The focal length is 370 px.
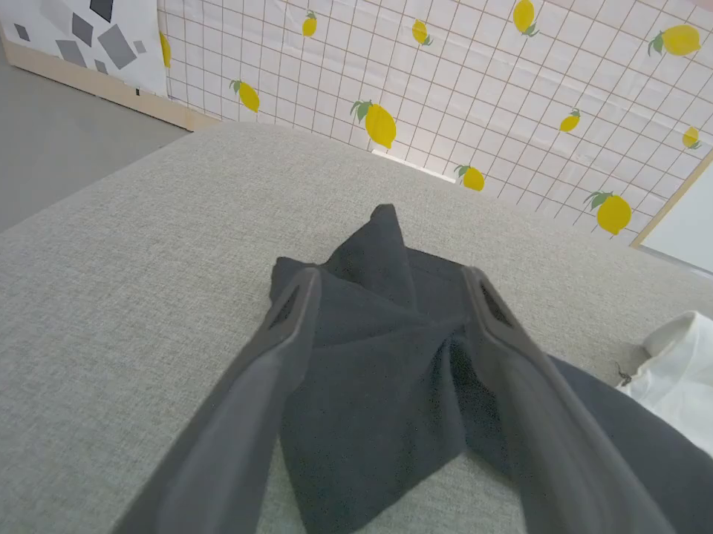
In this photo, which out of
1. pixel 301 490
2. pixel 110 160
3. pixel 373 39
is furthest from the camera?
pixel 110 160

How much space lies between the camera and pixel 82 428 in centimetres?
14.8

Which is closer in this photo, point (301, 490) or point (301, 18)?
point (301, 490)

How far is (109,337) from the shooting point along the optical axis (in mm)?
180

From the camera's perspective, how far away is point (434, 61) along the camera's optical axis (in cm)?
73.7

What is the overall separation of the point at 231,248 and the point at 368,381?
0.126 m

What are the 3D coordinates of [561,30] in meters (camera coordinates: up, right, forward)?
(0.446, 0.386, 0.641)

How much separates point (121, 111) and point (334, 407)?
1.195m

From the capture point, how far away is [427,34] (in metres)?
0.710

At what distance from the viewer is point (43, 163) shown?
81.9 centimetres

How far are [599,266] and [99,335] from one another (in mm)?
366

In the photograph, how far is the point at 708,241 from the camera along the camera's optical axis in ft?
3.153

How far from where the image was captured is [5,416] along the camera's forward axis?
14.7 centimetres

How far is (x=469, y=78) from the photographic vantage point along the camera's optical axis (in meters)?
0.737

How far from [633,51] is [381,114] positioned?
0.509m

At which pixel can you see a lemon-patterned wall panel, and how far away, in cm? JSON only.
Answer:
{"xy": [466, 80], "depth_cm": 74.0}

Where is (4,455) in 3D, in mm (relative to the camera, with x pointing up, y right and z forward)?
(-71, -132, 137)

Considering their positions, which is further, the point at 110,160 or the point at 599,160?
the point at 110,160
